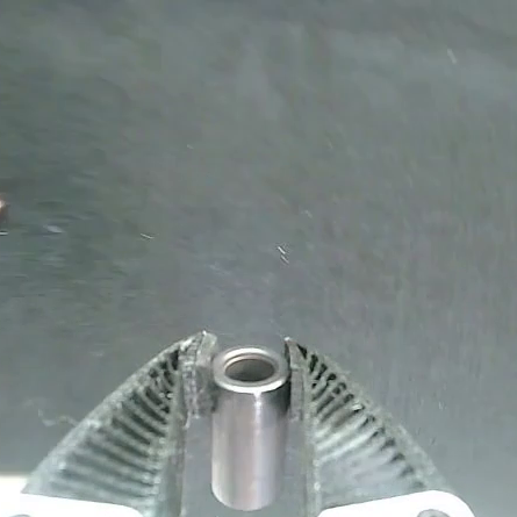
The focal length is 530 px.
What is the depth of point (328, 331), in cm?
25.1
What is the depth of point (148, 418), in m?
0.099
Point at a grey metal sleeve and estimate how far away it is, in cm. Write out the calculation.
Location: (248, 424)
Endpoints: (249, 510), (252, 348)
Size in the image = √((252 - 249)² + (510 - 348)²) = 162 px
Real size ≈ 3.9 cm
Distance from the camera = focal length × real size / size in the image = 530 × 3.9 / 162 = 12.8 cm
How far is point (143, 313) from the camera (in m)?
0.230
